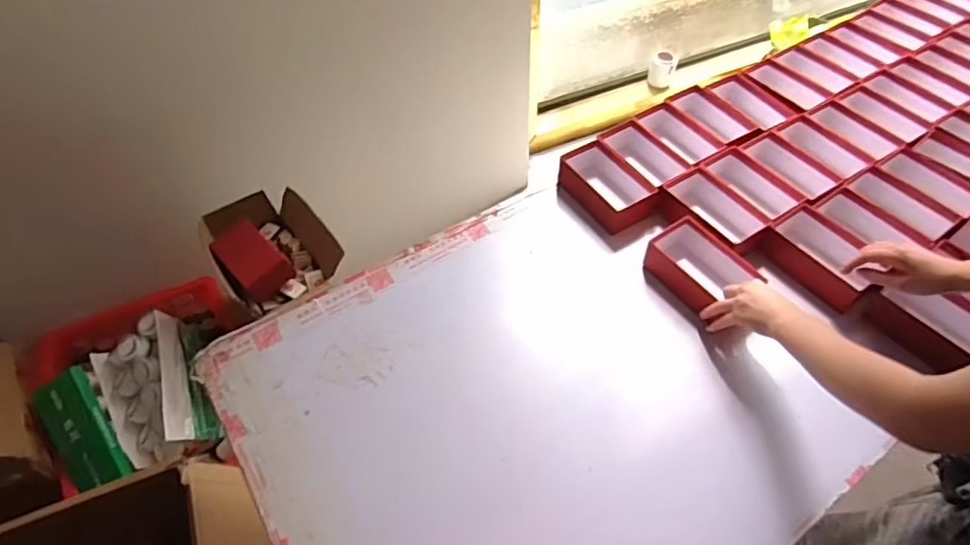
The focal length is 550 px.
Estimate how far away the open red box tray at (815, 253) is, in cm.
85.1
